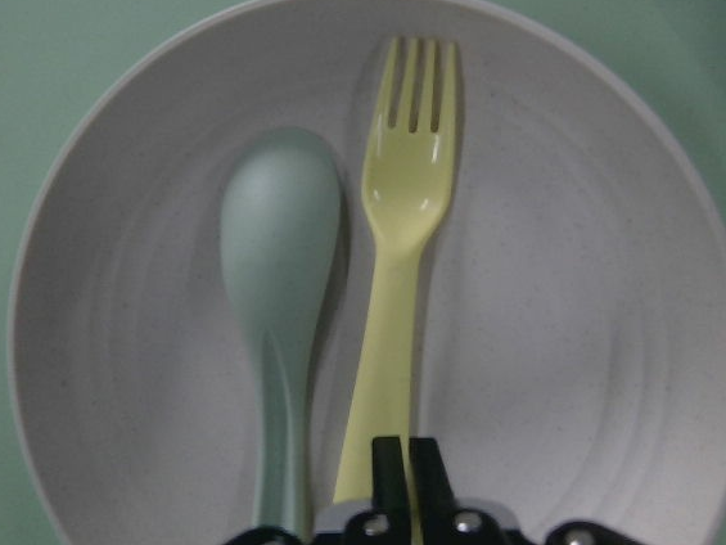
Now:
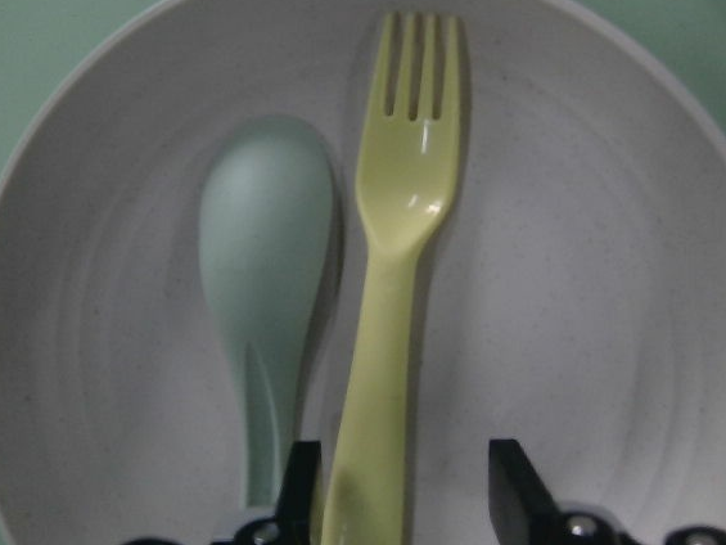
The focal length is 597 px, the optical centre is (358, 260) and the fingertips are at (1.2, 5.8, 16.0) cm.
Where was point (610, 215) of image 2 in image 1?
[586, 216]
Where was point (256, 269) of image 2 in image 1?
[273, 265]
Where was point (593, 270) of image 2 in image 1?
[571, 265]
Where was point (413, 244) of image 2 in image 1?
[416, 242]
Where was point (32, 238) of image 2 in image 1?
[69, 239]
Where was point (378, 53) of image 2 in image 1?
[383, 73]
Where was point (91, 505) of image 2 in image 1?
[121, 481]
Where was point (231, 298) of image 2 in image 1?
[251, 291]
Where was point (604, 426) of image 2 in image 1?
[583, 404]
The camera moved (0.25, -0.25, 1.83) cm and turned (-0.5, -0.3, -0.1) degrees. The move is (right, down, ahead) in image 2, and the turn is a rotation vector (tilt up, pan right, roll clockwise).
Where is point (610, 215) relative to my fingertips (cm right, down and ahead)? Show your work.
In image 1: (586, 216)
Lens distortion: small
With the camera's turn undone = (586, 216) rotated by (0.5, 0.3, 0.1) degrees = (590, 211)
Parallax in x = 590 - 610 = -20 px
Pixels from centre = 590 - 358 = 232 px
Depth = (focal length · move right - pixels from centre · move ahead) / parallax = (597 · 0.25 - 232 · 1.83) / (-20) = (149.25 - 424.56) / (-20) = -275.31 / (-20) = 13.8 cm
Right of the camera = (x - centre x) · depth / focal length = (610 - 358) · 13.8 / 597 = 5.8 cm
Down from the camera = (y - centre y) · depth / focal length = (215 - 260) · 13.8 / 597 = -1.0 cm
Offset = (right, down, depth) - fingertips = (5.8, -1.0, 13.8) - (1.2, 5.8, 16.0) = (4.6, -6.8, -2.2) cm
Would closing now pinch that exact spot? no
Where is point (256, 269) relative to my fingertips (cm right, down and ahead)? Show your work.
In image 1: (273, 265)
Lens distortion: small
With the camera's turn undone = (273, 265) rotated by (0.5, 0.3, 0.1) degrees = (276, 260)
Parallax in x = 276 - 256 = 20 px
Pixels from centre = 276 - 358 = -82 px
Depth = (focal length · move right - pixels from centre · move ahead) / parallax = (597 · 0.25 - (-82) · 1.83) / 20 = (149.25 - (-150.06)) / 20 = 299.31 / 20 = 15.0 cm
Right of the camera = (x - centre x) · depth / focal length = (256 - 358) · 15.0 / 597 = -2.6 cm
Down from the camera = (y - centre y) · depth / focal length = (269 - 260) · 15.0 / 597 = 0.2 cm
Offset = (right, down, depth) - fingertips = (-2.6, 0.2, 15.0) - (1.2, 5.8, 16.0) = (-3.8, -5.6, -1.0) cm
Would closing now pinch that exact spot? no
